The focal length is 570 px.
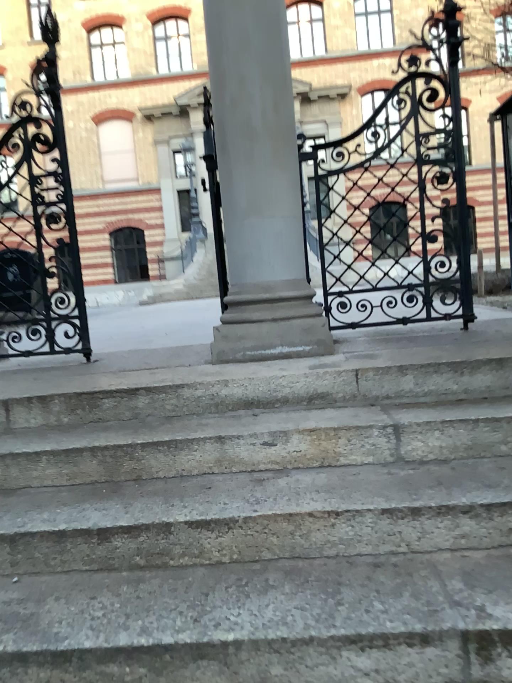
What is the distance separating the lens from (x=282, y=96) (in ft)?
8.60

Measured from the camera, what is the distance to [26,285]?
3322 millimetres

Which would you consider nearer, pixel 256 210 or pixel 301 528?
pixel 301 528

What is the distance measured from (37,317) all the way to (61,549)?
6.91 ft

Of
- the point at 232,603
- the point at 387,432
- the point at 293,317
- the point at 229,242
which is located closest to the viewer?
the point at 232,603

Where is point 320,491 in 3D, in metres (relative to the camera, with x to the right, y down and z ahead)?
(0.19, 0.45, 1.64)

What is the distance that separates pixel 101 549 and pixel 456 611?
0.92 meters

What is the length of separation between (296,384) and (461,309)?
1.43m

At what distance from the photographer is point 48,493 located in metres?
1.81

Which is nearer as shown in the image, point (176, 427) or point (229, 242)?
point (176, 427)

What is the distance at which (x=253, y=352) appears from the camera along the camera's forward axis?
2.57 metres

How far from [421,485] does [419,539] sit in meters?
0.17

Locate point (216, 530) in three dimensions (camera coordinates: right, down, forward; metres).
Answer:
(-0.10, 0.53, 1.51)

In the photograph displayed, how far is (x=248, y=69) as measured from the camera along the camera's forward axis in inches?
102

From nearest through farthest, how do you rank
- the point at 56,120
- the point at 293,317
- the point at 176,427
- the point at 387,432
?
the point at 387,432 → the point at 176,427 → the point at 293,317 → the point at 56,120

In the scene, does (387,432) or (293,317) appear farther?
(293,317)

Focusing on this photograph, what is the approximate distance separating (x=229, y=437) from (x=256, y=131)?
4.75 ft

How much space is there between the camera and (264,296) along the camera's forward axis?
104 inches

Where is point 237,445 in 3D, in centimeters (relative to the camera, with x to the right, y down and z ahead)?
(-6, 37, 189)

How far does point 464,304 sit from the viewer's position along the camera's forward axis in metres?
3.11

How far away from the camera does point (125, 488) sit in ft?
5.91

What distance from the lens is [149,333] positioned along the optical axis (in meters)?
4.41

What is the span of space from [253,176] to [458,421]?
1444mm
